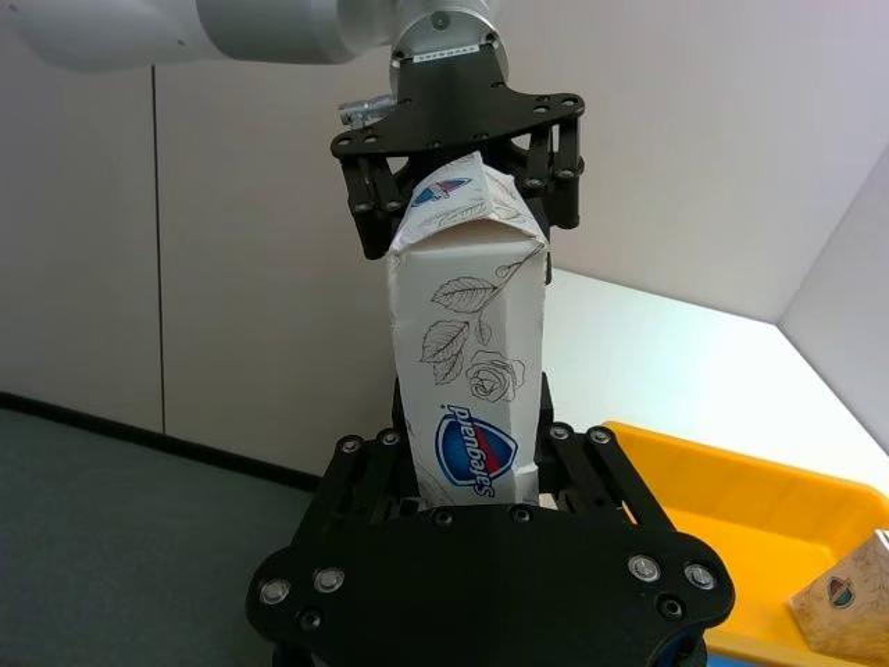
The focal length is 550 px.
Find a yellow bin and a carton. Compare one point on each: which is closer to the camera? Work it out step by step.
Yellow bin: pixel (779, 521), depth ≈ 43.6 cm
Carton: pixel (467, 253), depth ≈ 11.3 cm
Compare the depths: 11.3 < 43.6
Answer: carton
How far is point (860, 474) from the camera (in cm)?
57.1
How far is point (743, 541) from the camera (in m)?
0.440
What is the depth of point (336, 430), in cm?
110.4
